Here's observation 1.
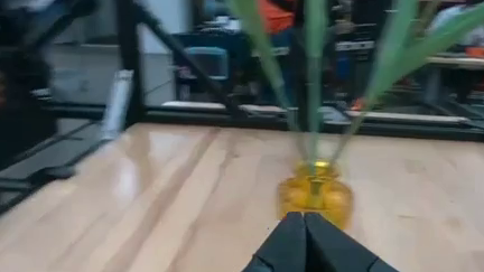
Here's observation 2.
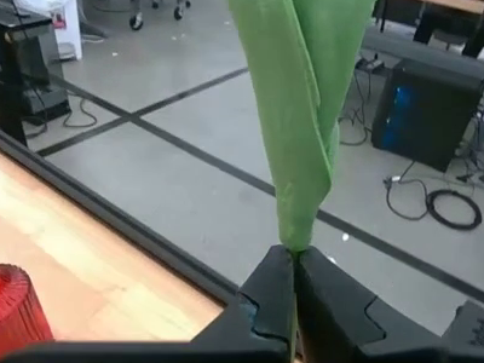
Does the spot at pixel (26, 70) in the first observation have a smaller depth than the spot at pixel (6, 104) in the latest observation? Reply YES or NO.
NO

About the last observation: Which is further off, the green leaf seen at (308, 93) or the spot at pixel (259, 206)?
the spot at pixel (259, 206)

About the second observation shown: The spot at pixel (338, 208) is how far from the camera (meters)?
about 1.86m

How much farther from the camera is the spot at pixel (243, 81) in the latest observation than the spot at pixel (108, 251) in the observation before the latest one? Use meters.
2.55m

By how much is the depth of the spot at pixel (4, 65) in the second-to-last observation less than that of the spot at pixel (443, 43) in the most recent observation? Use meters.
1.48m

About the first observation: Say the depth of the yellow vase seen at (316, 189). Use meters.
about 0.32m

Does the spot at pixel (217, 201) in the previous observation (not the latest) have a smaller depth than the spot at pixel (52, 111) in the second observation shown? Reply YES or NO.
YES

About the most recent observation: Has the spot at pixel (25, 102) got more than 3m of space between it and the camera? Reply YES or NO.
NO

